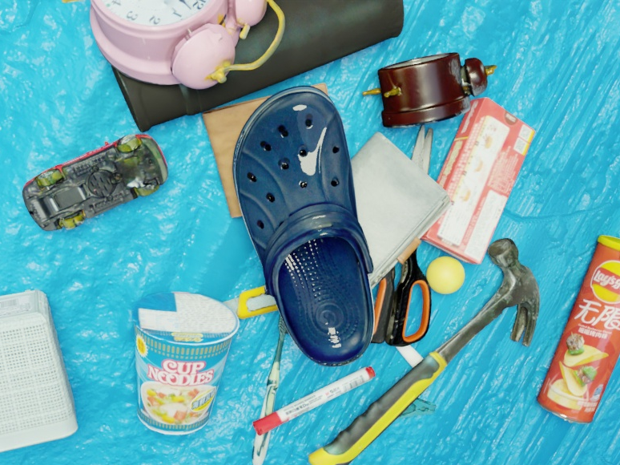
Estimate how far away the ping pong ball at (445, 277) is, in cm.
78.0
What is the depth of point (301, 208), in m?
0.59
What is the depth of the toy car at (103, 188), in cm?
62.2
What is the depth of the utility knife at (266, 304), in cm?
72.7
